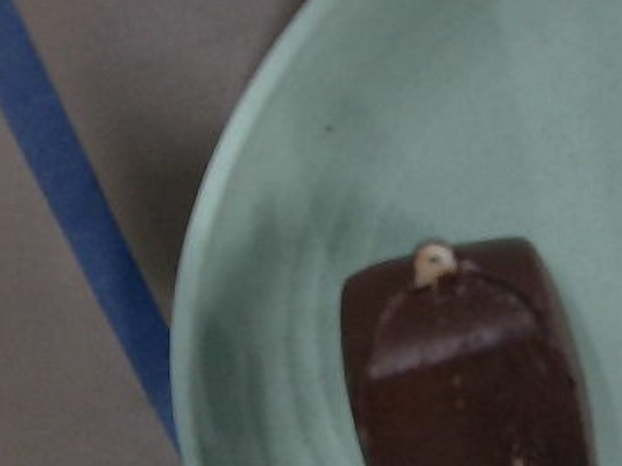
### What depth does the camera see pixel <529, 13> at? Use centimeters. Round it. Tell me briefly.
Pixel <529, 13> appears at a camera distance of 13 cm.

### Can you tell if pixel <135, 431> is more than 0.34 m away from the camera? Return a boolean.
false

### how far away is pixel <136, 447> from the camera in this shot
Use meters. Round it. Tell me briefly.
In camera coordinates, pixel <136, 447> has a depth of 0.18 m.

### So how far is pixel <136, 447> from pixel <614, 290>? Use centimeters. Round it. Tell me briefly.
From pixel <136, 447> to pixel <614, 290> it is 10 cm.

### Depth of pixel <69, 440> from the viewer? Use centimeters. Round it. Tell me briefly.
The estimated depth of pixel <69, 440> from the camera is 18 cm.

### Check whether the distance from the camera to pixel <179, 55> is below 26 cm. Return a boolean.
true

